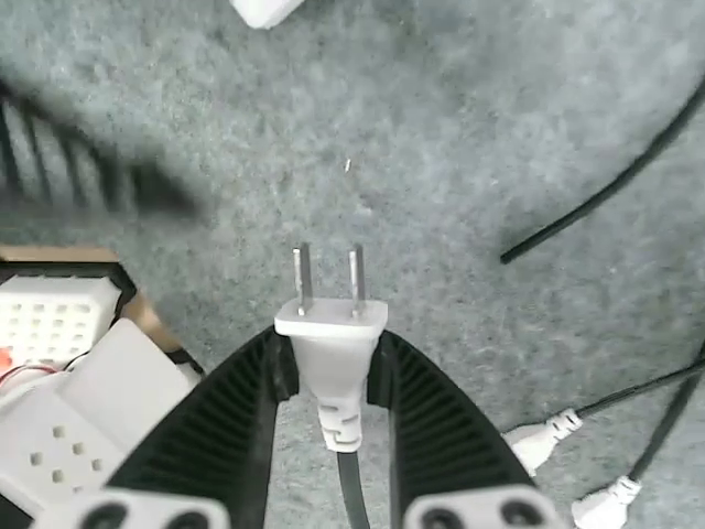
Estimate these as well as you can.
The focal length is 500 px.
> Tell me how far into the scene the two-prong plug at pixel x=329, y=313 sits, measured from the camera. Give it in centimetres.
11.9 centimetres.
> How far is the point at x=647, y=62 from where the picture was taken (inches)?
6.2 inches.
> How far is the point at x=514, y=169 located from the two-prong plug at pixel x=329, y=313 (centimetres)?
9.8 centimetres.
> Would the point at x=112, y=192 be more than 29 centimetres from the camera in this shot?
No.
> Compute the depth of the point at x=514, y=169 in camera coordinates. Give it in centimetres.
17.9 centimetres.
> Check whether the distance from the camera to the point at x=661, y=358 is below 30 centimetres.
Yes.
